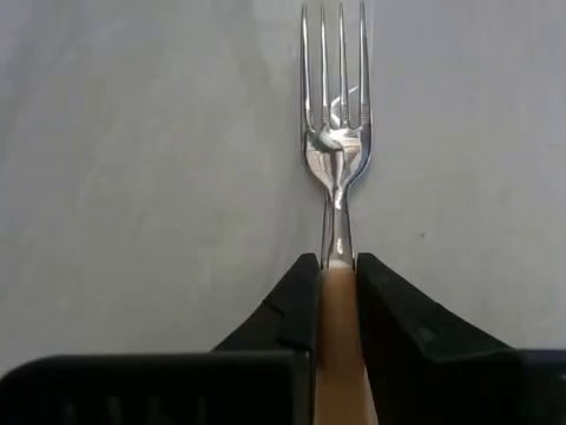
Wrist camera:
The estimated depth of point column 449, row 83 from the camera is 4.8 in.
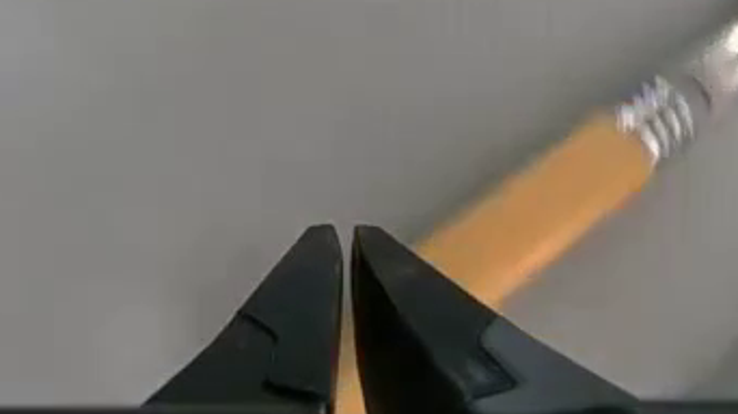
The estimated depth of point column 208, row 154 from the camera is 4.8 in.
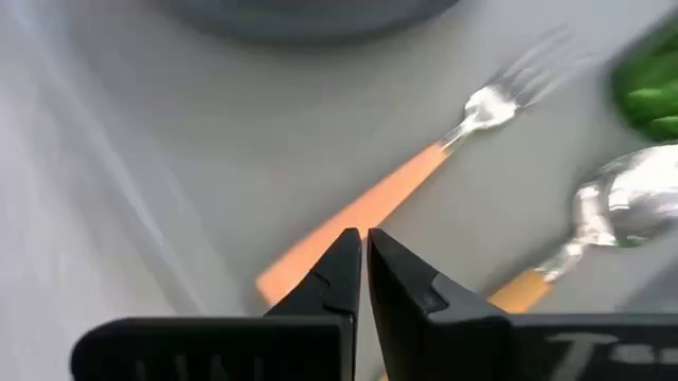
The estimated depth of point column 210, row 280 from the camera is 6.8 in.
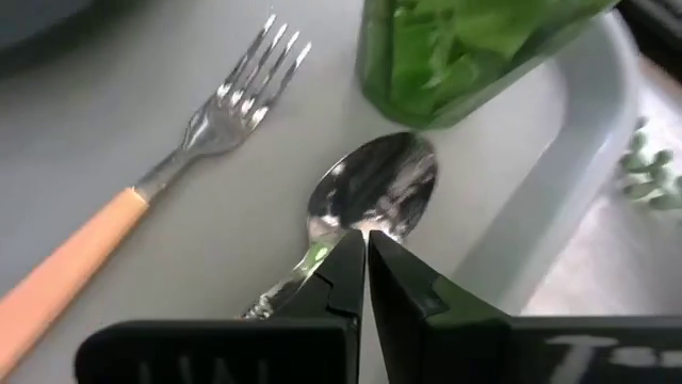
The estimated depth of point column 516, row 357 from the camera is 1.4 in.
